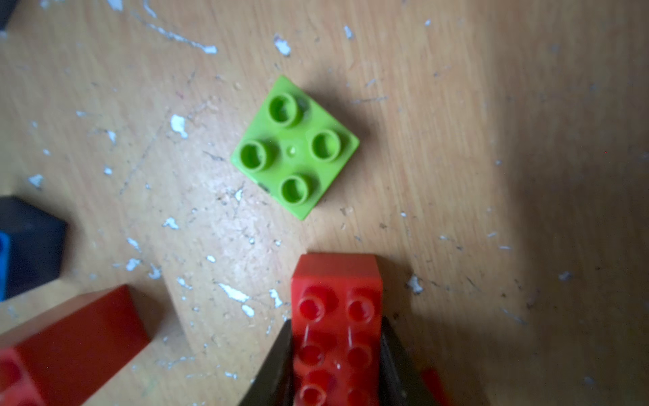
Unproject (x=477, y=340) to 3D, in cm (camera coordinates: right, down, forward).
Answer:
(6.2, 5.5, 9.5)

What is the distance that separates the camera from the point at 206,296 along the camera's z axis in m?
0.11

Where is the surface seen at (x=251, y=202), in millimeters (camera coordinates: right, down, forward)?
(-32, 0, 95)

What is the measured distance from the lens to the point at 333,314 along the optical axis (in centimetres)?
7.8

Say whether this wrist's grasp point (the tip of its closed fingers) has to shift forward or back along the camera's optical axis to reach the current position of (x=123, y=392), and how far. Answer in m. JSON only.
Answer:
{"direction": "forward", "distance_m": 0.028}

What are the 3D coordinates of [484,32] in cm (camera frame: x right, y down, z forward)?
(5.2, -5.2, 7.6)

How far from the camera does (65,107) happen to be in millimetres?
96

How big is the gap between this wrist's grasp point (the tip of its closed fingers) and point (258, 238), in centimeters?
4.7

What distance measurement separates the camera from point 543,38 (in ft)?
0.24

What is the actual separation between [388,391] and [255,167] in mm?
71

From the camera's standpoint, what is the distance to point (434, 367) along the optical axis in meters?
0.10

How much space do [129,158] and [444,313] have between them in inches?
5.78

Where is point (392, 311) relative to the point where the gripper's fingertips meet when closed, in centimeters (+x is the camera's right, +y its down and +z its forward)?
(2.7, -0.7, 0.2)

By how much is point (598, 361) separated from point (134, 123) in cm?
21.0

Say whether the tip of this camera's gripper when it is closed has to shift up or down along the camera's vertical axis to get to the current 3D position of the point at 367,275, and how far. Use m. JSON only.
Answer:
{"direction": "up", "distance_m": 0.027}

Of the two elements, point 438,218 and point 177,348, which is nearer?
point 438,218

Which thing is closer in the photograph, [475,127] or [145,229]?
[475,127]

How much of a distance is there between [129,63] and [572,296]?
0.19 meters

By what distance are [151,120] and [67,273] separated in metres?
0.09

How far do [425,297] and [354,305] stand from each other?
36 mm

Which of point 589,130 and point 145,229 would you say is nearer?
point 589,130

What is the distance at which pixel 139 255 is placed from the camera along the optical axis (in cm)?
10.6

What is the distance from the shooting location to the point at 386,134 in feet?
0.28

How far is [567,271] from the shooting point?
8.7 centimetres

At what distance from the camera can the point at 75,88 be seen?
0.09 meters
